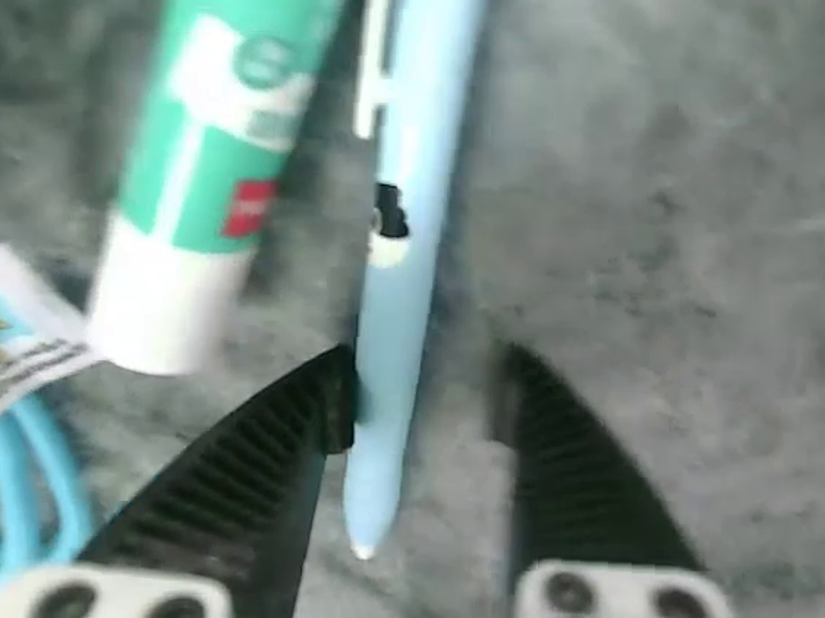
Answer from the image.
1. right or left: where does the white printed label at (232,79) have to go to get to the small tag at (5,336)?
left
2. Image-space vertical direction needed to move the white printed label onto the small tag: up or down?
down
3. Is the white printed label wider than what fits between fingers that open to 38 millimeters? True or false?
false
